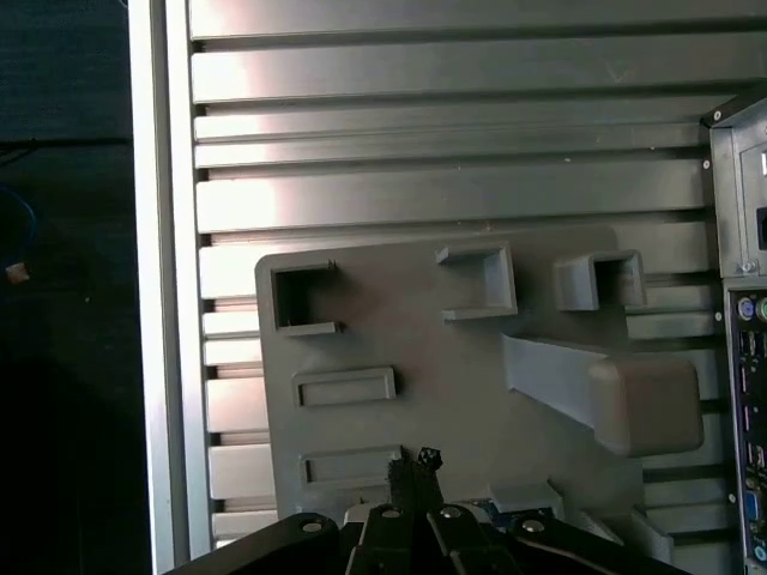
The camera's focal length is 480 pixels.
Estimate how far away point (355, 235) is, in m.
0.287
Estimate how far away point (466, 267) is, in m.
0.280
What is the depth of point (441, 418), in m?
0.278
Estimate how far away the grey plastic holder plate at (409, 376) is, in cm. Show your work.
Physical size ≈ 15.2 cm
Opposite edges: (435, 240), (460, 498)
Size in the image = √((460 − 435)² + (498 − 240)²) = 259 px
Depth = focal length × physical size / size in the image = 480 × 15.2 / 259 = 28.2 cm
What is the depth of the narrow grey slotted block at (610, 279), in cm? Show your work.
Physical size ≈ 4.6 cm
Opposite edges: (557, 286), (642, 275)
Size in the image = √((642 − 557)² + (286 − 275)²) = 86 px
Depth = focal length × physical size / size in the image = 480 × 4.6 / 86 = 25.7 cm
